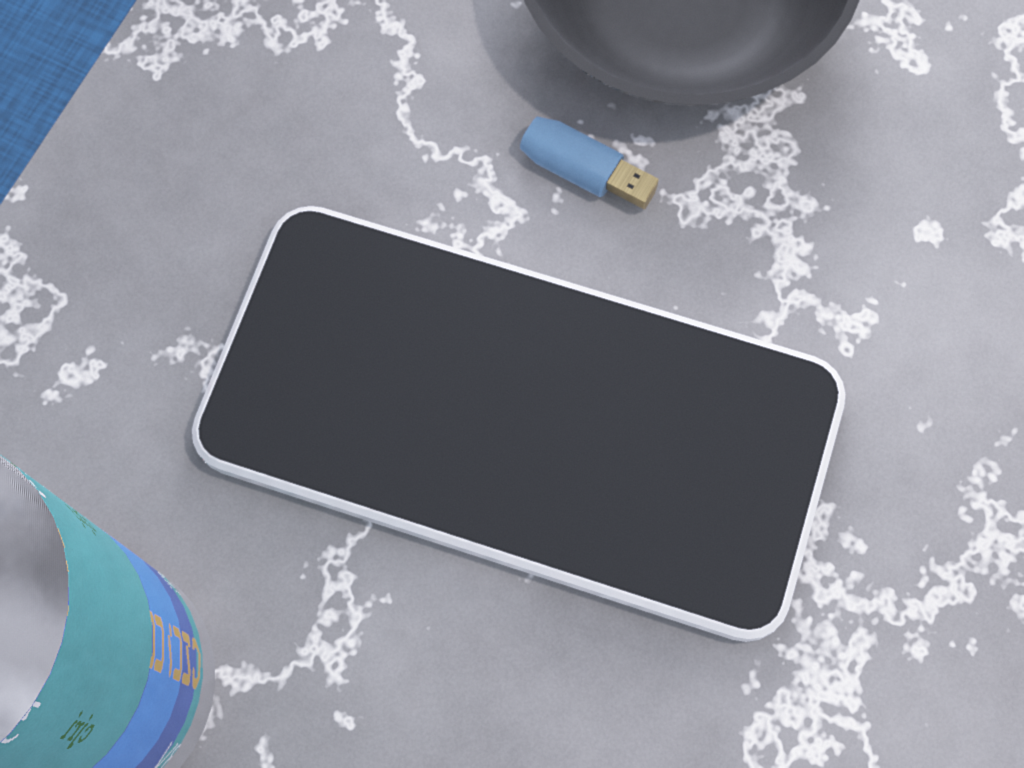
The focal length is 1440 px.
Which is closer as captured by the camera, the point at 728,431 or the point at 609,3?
the point at 728,431

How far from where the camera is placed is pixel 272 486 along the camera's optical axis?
0.37 metres

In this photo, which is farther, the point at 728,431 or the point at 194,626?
the point at 728,431

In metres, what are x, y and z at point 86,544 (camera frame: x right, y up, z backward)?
(-0.079, -0.030, -0.266)

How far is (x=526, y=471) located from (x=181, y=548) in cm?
9.1

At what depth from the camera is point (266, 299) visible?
382 millimetres

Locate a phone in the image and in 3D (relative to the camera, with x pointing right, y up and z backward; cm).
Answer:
(525, 421), at (0.3, -1.0, -37.1)

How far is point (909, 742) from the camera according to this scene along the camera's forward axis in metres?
0.35

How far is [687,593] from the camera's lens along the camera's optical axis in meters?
0.36

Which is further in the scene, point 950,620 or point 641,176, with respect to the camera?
point 641,176

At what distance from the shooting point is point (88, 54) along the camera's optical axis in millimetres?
415

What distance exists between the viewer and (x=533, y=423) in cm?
37.1

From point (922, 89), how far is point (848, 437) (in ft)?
0.35

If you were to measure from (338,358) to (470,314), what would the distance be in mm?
37

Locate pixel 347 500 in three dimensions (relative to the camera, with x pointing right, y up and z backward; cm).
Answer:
(-4.2, -3.0, -36.6)

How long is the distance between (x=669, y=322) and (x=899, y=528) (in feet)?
0.26

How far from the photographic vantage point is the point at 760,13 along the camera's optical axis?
412 millimetres

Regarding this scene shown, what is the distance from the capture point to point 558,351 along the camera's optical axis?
37.7 centimetres
